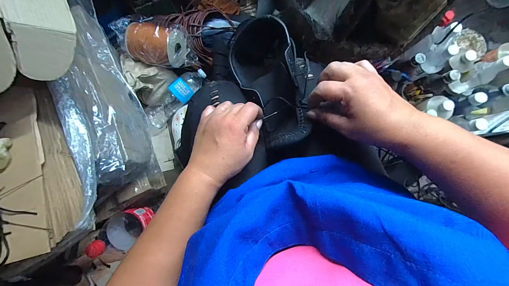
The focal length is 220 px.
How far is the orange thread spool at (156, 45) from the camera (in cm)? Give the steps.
Edge pixels: (124, 37), (188, 52)
True span ≈ 19.5 cm
Span in the image = √((188 − 124)² + (52 − 37)²) = 66 px
Distance from the camera = focal length × true span ÷ span in the image = 220 × 19.5 ÷ 66 = 65.0 cm
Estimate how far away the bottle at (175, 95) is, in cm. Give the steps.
Edge pixels: (202, 69), (149, 123)
True span ≈ 25.5 cm
Span in the image = √((202 − 149)² + (123 − 69)²) = 76 px
Distance from the camera = focal length × true span ÷ span in the image = 220 × 25.5 ÷ 76 = 73.8 cm
